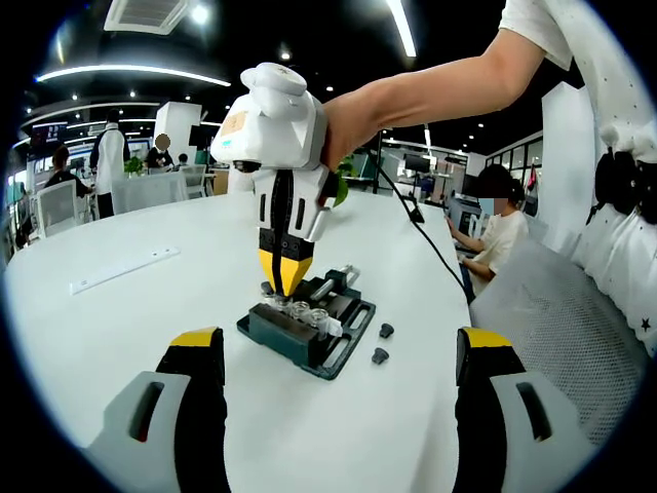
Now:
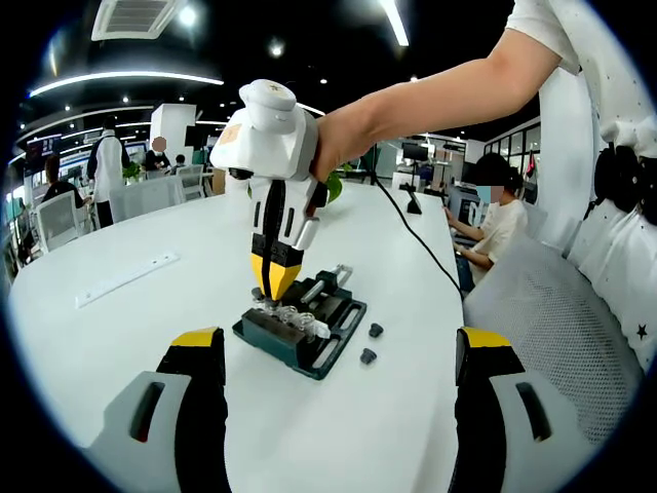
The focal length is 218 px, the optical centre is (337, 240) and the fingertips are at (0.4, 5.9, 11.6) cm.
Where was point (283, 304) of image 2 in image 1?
[294, 300]
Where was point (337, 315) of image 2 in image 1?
[346, 315]
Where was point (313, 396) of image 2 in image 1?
[321, 395]
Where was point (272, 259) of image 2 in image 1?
[283, 253]
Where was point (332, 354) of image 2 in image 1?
[343, 354]
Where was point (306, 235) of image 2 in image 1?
[319, 226]
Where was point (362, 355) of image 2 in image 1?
[374, 355]
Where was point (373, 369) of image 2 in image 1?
[384, 369]
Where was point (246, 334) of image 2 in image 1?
[252, 330]
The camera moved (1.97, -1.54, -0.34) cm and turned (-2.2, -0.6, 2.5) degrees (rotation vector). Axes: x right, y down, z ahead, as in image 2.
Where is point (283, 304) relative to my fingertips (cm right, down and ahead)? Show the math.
In image 1: (294, 300)
Lens distortion: too large to triangulate
Depth ≈ 25.2 cm
Right of the camera ≈ -6.6 cm
Down from the camera ≈ 7.8 cm
Offset = (right, down, depth) − fingertips = (-6.6, 7.8, 25.2) − (0.4, 5.9, 11.6) = (-7.0, 1.9, 13.6) cm
Is that point where the fingertips would close? no
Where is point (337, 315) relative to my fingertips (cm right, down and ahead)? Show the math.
In image 1: (346, 315)
Lens distortion: too large to triangulate
Depth ≈ 28.4 cm
Right of the camera ≈ -0.1 cm
Down from the camera ≈ 10.3 cm
Offset = (right, down, depth) − fingertips = (-0.1, 10.3, 28.4) − (0.4, 5.9, 11.6) = (-0.5, 4.4, 16.8) cm
Is that point where the fingertips would close? no
